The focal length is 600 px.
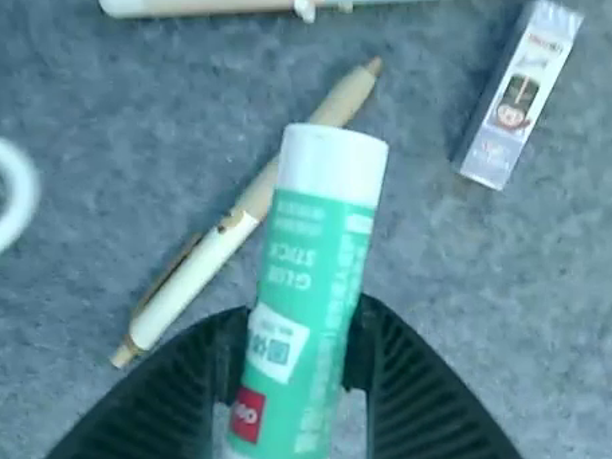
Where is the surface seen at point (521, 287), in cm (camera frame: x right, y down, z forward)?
(7.9, 2.2, 22.2)

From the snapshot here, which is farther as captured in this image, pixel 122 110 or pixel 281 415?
pixel 122 110

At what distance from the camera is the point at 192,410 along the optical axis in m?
0.10

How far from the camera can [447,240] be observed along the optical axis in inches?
8.61

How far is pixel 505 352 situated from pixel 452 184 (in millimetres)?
68

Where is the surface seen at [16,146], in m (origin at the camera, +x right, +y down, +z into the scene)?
(-0.100, -0.029, 0.213)

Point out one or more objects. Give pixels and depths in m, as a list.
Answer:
- beige pen (242, 219): 0.206 m
- small box (520, 91): 0.191 m

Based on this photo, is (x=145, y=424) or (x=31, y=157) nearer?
(x=145, y=424)

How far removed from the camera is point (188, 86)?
20.8 cm

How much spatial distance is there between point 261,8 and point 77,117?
0.07 m

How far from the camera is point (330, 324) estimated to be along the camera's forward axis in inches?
4.56

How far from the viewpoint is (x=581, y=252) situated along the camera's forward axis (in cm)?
21.9

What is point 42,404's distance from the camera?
0.24 m

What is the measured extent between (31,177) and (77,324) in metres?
0.06

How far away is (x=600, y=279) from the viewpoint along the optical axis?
22.1 centimetres

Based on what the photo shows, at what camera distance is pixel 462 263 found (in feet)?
0.72

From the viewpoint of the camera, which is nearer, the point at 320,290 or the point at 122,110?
the point at 320,290

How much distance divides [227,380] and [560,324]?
0.512 feet
